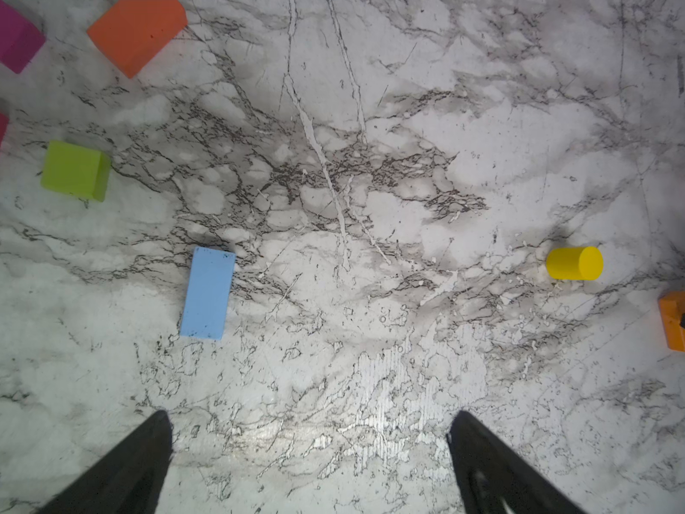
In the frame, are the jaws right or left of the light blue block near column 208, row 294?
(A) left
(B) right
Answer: B
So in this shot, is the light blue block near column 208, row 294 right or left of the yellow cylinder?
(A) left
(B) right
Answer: A
